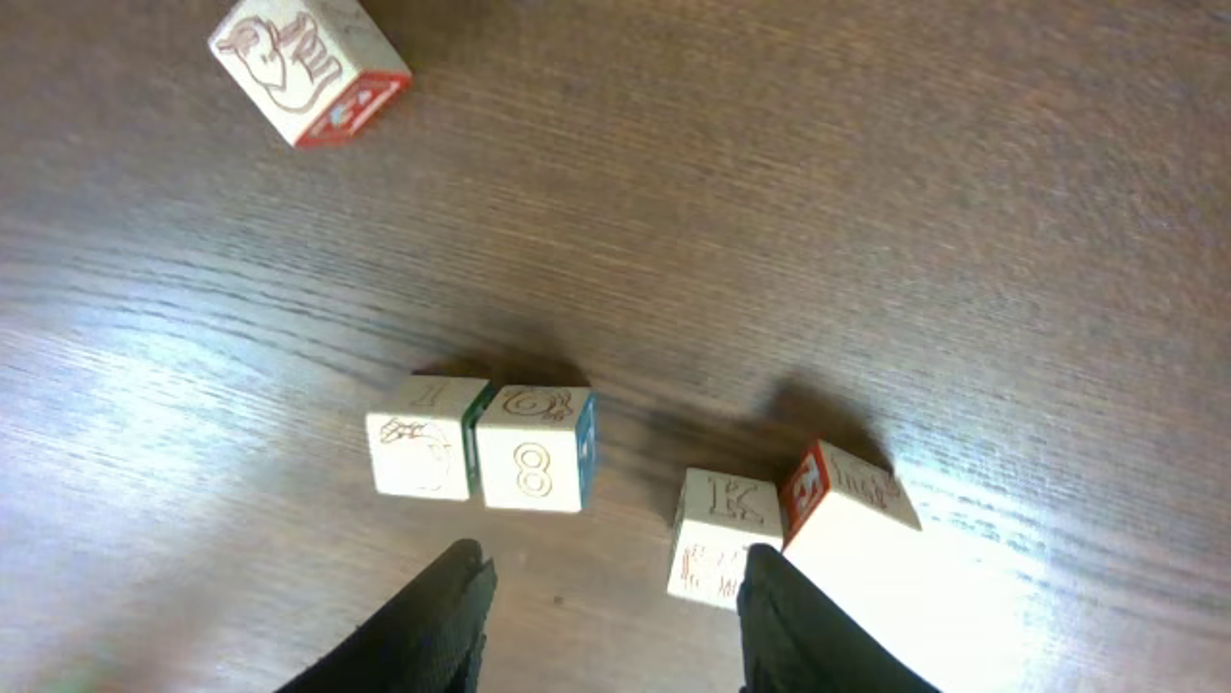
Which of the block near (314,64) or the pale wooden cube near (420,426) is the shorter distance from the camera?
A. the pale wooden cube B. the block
B
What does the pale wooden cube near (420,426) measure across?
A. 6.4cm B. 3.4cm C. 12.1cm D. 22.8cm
B
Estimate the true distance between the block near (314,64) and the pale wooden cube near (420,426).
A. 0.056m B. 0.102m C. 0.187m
B
